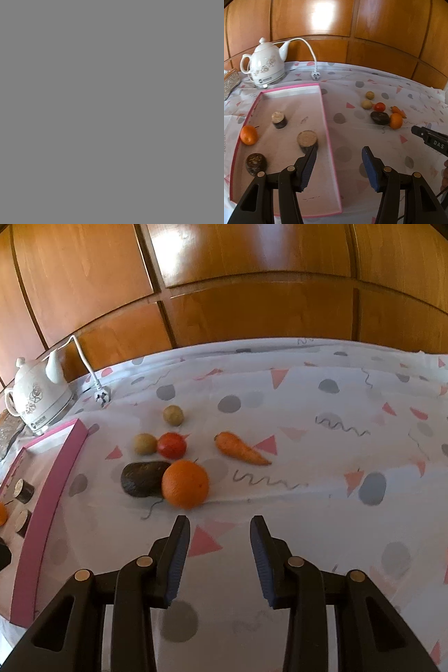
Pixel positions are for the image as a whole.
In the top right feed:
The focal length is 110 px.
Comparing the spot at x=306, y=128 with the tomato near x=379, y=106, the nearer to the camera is the spot at x=306, y=128.
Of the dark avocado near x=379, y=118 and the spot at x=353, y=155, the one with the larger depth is the dark avocado near x=379, y=118.
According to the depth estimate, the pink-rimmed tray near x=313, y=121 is 226 millimetres from the camera.
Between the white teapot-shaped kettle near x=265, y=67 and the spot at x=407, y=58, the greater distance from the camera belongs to the spot at x=407, y=58.
